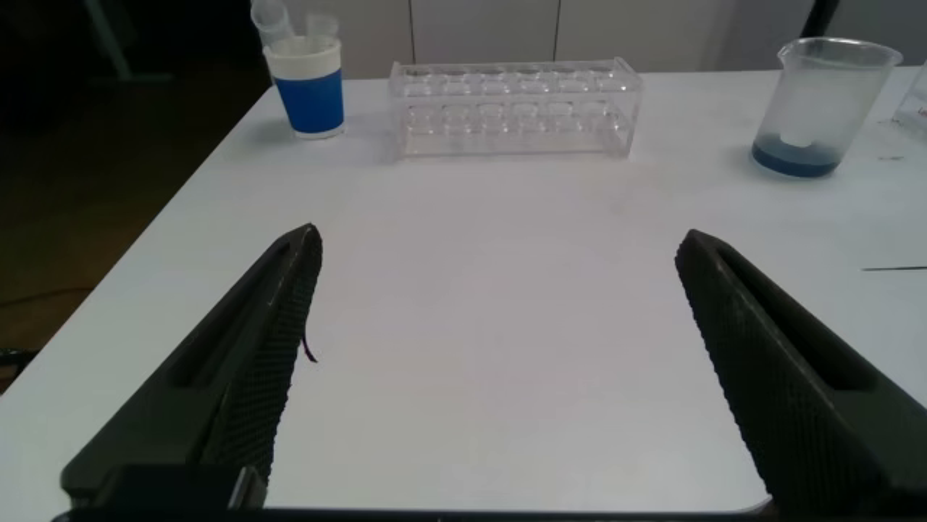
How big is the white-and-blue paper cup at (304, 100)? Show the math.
Real size ≈ 10.1 cm
Endpoints: (301, 36), (307, 137)
Size in the image = √((307 - 301)² + (137 - 36)²) = 101 px
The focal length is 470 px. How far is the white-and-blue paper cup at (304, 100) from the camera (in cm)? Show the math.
Depth = focal length · real size / size in the image = 470 · 10.1 / 101 = 47.0 cm
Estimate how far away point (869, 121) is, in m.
0.518
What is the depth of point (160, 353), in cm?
29.1
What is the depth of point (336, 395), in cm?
26.4
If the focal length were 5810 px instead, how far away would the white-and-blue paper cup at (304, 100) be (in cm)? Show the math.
Depth = focal length · real size / size in the image = 5810 · 10.1 / 101 = 581.0 cm
